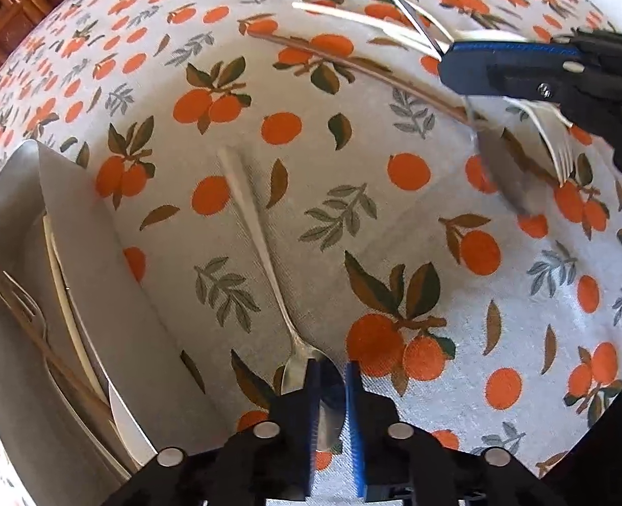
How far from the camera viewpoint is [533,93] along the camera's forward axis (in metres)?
0.07

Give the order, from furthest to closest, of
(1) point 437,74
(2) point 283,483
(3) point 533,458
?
(1) point 437,74 → (3) point 533,458 → (2) point 283,483

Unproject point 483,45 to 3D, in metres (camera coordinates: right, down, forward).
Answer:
(0.059, -0.078, 0.082)

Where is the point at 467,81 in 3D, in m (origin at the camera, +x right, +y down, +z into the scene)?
(0.054, -0.064, 0.091)

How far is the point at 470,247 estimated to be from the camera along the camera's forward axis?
13.2 cm

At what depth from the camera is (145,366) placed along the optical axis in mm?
103

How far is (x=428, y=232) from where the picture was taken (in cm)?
13.5

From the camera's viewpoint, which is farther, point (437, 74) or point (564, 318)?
point (437, 74)

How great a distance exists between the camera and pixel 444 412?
0.12m

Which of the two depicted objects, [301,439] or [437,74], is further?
[437,74]

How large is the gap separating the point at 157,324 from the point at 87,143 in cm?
14.5

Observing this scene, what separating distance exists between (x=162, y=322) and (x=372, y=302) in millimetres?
101

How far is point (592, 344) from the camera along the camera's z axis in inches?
4.51

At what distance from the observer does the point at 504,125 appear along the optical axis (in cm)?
14.3

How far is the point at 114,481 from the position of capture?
0.12m

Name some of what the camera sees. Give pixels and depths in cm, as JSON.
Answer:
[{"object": "slim steel spoon", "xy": [251, 232], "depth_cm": 14.3}, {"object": "steel utensil tray", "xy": [79, 232], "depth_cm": 11.4}]

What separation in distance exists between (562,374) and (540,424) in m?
0.03

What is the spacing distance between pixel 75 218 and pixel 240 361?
10.4 cm
